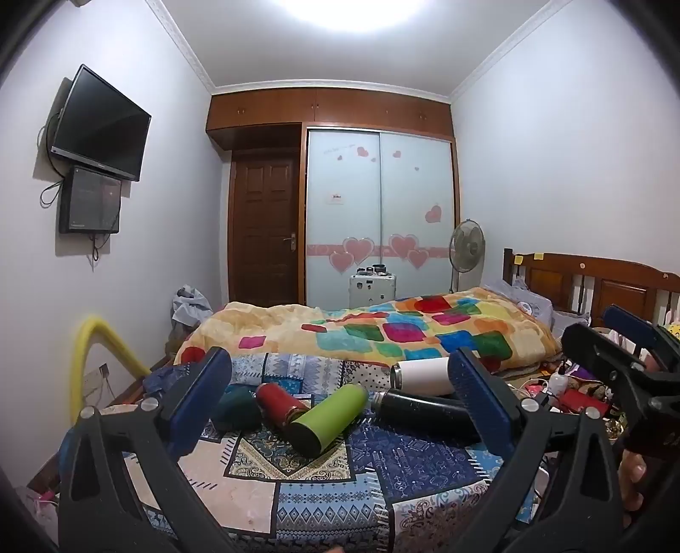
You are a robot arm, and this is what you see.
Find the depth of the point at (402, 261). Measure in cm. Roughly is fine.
243
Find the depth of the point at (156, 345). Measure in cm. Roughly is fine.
143
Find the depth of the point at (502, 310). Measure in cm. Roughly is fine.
111
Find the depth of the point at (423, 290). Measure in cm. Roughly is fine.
246
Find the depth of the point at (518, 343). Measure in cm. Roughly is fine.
87
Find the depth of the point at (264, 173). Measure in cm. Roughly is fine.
283
